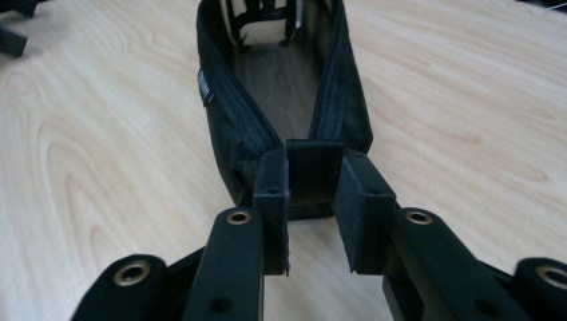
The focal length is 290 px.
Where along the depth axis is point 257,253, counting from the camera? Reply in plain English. 6cm.
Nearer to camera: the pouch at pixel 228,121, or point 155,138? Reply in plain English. The pouch at pixel 228,121, it seems.
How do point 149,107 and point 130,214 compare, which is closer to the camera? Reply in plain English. Point 130,214 sits closer.
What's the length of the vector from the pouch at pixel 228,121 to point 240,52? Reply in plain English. approx 15cm
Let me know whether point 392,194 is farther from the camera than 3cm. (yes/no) yes
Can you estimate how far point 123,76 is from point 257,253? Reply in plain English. roughly 26cm
